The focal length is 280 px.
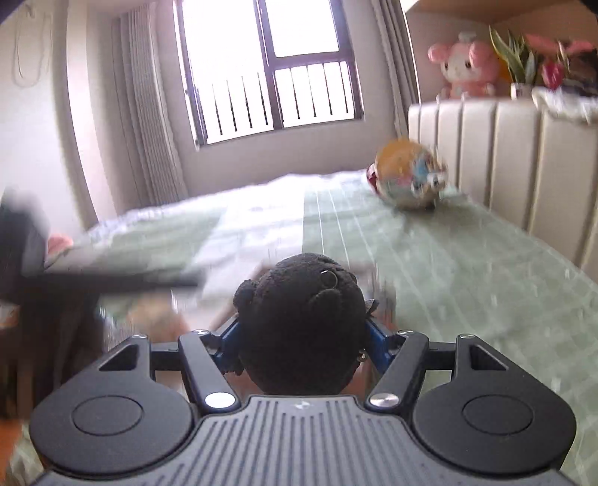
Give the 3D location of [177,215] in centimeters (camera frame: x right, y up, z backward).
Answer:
(-57.6, 17.3, -117.9)

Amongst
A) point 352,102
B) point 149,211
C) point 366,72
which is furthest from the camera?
point 352,102

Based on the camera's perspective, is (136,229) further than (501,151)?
Yes

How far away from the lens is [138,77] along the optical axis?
5.554ft

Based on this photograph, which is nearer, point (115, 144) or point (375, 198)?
point (375, 198)

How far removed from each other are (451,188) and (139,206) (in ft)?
7.86

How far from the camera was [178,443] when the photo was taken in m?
0.04

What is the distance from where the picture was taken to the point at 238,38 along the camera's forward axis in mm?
1768

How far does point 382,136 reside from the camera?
2.04 meters

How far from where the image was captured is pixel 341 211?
84.9cm

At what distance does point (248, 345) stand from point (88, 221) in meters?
2.07

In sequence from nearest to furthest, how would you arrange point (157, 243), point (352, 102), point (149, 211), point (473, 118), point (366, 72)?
point (473, 118), point (157, 243), point (149, 211), point (366, 72), point (352, 102)

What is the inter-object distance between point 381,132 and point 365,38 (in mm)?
815

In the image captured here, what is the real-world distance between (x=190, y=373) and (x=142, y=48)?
2.68 m

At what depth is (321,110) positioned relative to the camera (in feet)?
6.72

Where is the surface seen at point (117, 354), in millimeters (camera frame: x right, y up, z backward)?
(-56, -31, -66)

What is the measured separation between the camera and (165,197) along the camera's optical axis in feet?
7.06

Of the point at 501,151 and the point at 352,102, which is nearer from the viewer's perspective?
the point at 501,151

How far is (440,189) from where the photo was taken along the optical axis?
714 millimetres

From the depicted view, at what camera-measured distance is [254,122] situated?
2.10 meters

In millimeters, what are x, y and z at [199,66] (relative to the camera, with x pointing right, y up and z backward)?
(-887, 1595, -1877)

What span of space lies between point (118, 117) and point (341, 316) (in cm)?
266.5

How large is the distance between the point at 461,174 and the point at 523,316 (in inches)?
24.96
